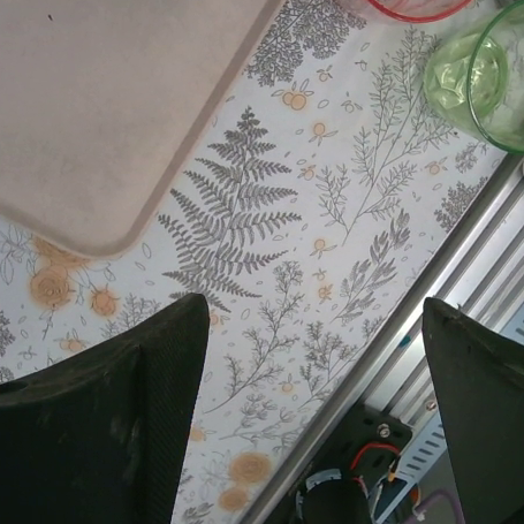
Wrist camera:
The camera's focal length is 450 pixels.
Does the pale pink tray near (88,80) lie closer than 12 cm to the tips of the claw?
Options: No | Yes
No

